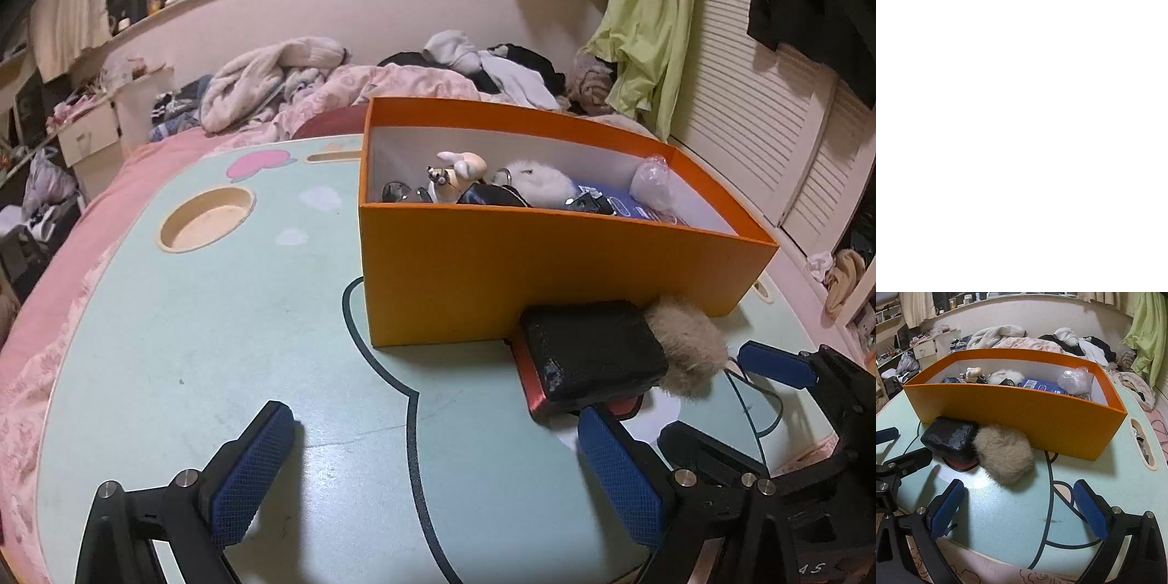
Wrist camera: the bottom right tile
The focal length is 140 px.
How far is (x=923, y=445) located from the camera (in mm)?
140

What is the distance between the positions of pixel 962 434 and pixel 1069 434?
3.70 inches

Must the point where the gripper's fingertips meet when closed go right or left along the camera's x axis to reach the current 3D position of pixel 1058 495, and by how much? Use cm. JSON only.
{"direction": "right", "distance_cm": 3.4}

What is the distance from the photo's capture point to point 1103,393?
0.134m

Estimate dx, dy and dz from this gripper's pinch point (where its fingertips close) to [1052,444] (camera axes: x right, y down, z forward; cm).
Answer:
(3.2, -3.4, 0.1)

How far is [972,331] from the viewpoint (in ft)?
3.523

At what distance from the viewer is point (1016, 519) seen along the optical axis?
0.316 ft

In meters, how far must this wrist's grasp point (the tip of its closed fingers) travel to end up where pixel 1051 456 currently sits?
0.040

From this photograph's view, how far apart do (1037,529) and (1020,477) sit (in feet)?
0.160

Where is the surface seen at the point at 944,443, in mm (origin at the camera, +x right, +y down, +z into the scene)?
(-70, 4, 110)

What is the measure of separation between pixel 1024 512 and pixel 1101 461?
98mm

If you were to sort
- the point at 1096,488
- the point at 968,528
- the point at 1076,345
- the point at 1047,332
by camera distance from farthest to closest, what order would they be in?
the point at 1047,332, the point at 1076,345, the point at 1096,488, the point at 968,528

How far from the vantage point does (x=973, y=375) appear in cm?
18.4

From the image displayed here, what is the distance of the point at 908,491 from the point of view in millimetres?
101

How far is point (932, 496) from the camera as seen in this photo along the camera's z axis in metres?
0.102

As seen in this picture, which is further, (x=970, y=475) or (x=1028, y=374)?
(x=1028, y=374)

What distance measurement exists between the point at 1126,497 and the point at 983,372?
0.939 feet

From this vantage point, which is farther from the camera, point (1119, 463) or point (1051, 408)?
point (1119, 463)

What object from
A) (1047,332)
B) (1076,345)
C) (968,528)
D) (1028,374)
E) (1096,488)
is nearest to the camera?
(968,528)

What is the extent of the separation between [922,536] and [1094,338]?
49.68 inches

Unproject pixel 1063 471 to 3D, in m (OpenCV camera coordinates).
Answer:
(0.040, 0.031, 0.126)

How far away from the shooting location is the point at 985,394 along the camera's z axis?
102 mm

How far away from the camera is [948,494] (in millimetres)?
82

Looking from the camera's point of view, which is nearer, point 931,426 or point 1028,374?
point 931,426

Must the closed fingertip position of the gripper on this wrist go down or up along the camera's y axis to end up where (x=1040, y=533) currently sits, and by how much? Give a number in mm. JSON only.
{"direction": "down", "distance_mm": 33}

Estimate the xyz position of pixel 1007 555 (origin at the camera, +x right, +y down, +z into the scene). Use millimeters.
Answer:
(-10, 88, 75)

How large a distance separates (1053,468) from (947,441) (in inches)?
4.00
